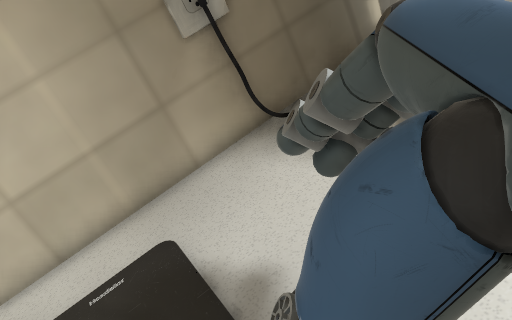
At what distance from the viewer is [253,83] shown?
0.671 m

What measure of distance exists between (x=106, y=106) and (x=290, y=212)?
261mm

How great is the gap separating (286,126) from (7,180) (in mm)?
404

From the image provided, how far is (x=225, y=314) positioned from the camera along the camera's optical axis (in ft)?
1.320

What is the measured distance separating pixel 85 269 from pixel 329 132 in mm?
424

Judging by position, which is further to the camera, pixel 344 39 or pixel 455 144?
pixel 344 39

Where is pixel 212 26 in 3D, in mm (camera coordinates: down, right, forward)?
(-164, -53, 593)

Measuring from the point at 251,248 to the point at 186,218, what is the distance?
0.410 feet

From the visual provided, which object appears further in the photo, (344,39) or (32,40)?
(344,39)

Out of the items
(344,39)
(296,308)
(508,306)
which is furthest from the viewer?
(344,39)

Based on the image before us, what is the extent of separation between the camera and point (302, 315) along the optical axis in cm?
14.4

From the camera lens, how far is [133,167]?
625 mm

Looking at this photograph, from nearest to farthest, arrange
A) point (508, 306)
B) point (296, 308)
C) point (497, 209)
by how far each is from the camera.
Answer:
1. point (497, 209)
2. point (296, 308)
3. point (508, 306)

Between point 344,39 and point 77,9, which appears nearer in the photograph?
point 77,9

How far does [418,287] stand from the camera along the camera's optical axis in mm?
117

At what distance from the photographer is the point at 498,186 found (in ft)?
0.336

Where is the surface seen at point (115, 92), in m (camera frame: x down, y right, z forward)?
(-0.082, -0.171, 0.587)

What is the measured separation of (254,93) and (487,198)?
584 mm

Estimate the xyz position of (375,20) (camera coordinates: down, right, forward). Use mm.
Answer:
(-213, 183, 738)

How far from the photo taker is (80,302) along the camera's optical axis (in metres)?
0.501

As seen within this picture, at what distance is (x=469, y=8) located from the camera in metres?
0.139

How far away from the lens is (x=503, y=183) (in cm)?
10.2

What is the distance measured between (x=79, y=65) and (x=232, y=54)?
183mm
